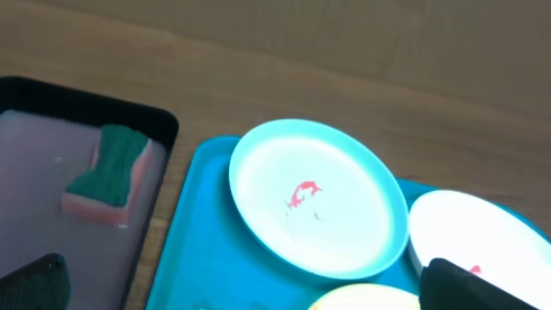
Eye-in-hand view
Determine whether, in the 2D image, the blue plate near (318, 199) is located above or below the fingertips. above
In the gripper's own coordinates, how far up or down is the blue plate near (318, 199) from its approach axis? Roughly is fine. down by 14 cm
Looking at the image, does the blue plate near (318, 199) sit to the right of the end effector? yes
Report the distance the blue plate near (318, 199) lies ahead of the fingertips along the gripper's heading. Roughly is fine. about 24 cm
